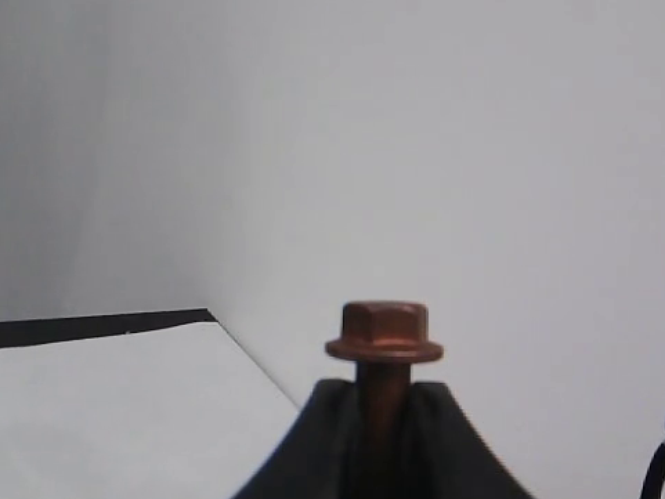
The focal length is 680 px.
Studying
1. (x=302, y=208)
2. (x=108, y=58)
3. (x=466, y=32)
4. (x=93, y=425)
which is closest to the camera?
(x=93, y=425)

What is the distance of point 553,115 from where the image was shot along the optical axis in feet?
2.268

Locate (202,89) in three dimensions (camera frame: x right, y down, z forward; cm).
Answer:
(-17.3, -21.4, 92.6)

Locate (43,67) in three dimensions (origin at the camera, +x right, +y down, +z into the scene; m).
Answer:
(-0.438, -0.278, 1.078)

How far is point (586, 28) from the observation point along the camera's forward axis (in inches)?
26.49

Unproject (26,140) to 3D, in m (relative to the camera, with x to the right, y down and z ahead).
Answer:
(-0.475, -0.171, 1.105)

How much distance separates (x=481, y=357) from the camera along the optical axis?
744 mm

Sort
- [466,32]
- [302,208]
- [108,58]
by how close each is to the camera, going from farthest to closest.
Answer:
[108,58] > [302,208] > [466,32]

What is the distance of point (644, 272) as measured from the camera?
652mm

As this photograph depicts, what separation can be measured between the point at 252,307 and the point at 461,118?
0.367 metres

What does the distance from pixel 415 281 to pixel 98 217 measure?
0.511 meters

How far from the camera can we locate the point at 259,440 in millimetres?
760

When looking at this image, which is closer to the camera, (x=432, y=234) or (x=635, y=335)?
(x=635, y=335)

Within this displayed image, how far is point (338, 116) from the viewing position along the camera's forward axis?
2.701 feet

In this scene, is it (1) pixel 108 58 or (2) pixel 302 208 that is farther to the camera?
(1) pixel 108 58

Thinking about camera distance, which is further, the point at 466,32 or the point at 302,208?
the point at 302,208

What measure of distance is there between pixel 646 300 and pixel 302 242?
1.332 feet

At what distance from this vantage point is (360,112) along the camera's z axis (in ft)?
2.650

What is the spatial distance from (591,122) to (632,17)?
10.5 cm

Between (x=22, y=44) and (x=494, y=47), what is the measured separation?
0.760 metres

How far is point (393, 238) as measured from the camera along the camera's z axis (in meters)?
0.795

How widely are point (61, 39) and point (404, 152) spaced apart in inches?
23.41

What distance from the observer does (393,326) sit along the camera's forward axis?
11.2 centimetres
